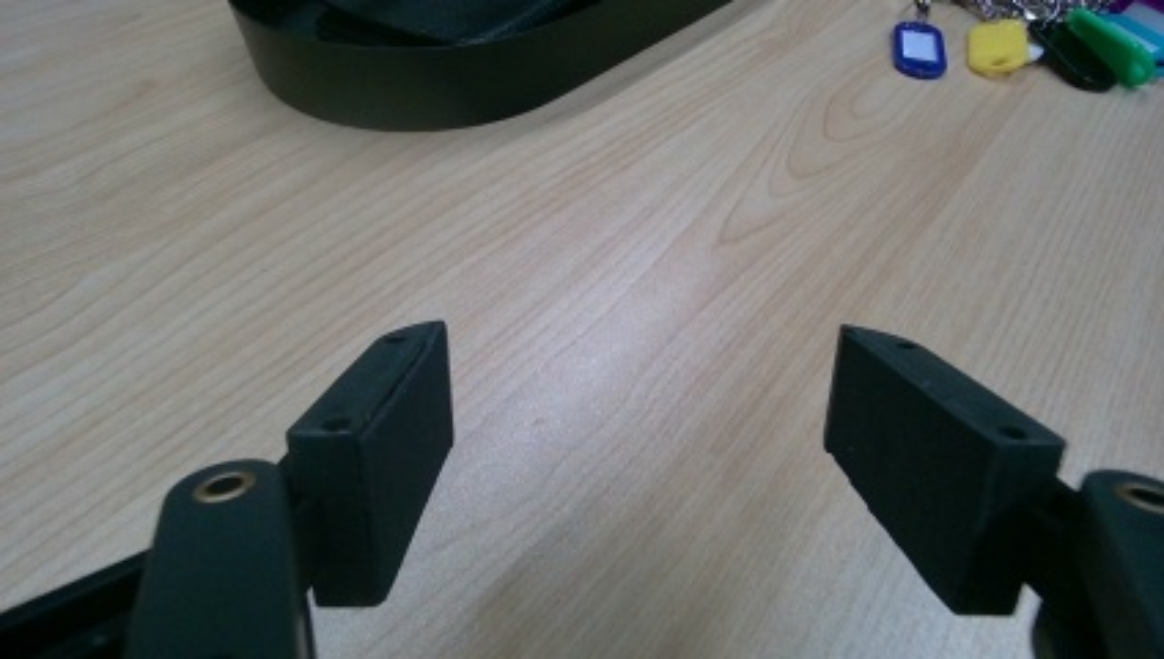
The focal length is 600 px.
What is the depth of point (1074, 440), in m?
0.145
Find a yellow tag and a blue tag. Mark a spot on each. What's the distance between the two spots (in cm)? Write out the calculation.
Yellow tag: at (995, 42), depth ≈ 26.4 cm
Blue tag: at (918, 45), depth ≈ 26.6 cm
Offset across the image ≈ 3.3 cm
Depth offset = 26.6 − 26.4 = 0.2 cm
Straight-line distance = √(offset across the image² + depth offset²) = √(3.3² + 0.2²) = 3.3 cm
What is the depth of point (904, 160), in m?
0.216
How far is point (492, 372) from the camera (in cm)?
15.3
